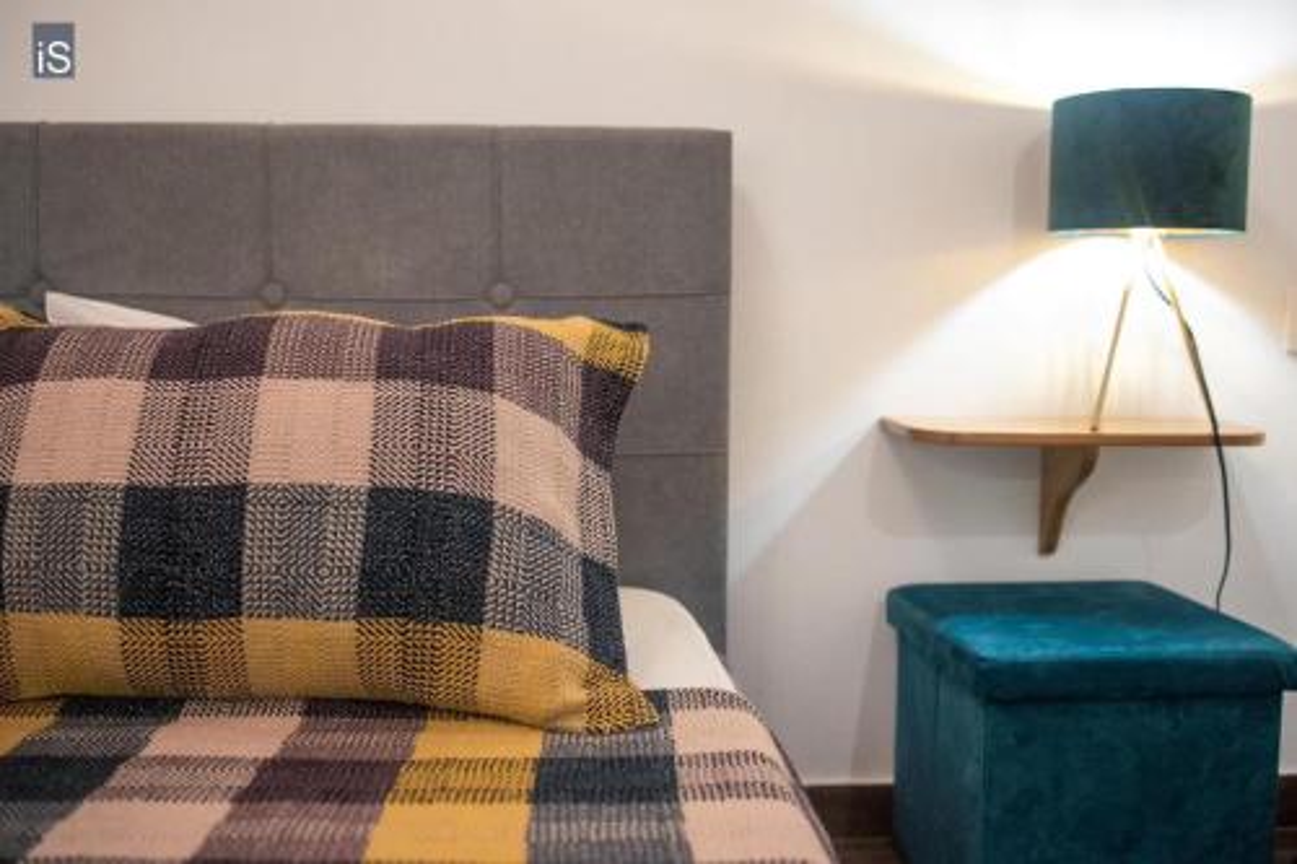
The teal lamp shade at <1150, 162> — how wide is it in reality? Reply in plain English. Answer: Looks like 0.7ft.
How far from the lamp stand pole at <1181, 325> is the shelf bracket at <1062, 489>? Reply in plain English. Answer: Looks like 0.9ft.
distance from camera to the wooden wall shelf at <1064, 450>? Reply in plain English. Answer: Roughly 7.5ft.
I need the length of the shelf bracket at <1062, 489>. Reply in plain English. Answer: Looks like 0.5ft.
